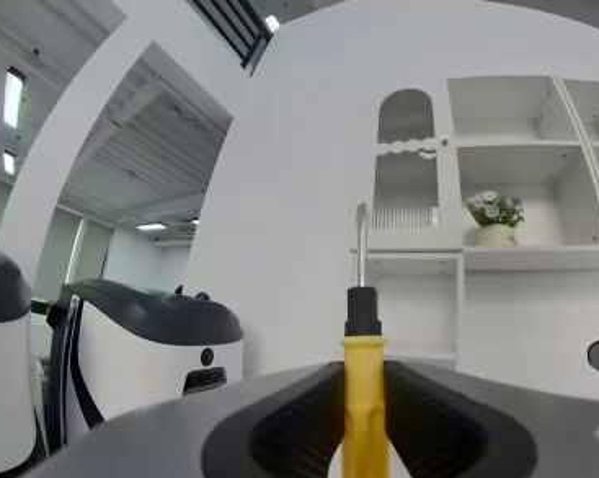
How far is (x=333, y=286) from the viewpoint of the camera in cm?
91.8

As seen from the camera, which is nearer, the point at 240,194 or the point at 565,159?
the point at 565,159

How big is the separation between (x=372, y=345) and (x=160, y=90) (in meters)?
2.156

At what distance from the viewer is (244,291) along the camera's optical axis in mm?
1169

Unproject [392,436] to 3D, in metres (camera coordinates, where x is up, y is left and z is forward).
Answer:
(-0.090, -0.037, 0.087)

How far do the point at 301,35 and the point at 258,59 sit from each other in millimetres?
490

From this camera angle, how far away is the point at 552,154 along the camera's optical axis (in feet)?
1.491

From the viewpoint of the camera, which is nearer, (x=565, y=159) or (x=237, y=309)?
(x=565, y=159)

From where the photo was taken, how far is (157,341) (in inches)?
23.04

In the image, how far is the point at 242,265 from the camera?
1222 millimetres

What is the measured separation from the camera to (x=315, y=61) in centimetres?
150.3

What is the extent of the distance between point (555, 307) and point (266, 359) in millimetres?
1094

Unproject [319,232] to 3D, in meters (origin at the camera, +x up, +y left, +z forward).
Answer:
(0.027, -0.080, 1.027)

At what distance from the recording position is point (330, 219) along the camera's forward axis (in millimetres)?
1015

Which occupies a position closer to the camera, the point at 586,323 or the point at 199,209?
the point at 586,323

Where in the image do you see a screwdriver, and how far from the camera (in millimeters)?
(366, 436), 90 millimeters

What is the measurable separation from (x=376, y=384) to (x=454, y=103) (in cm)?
102.4

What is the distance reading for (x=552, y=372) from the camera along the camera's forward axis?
42.7cm
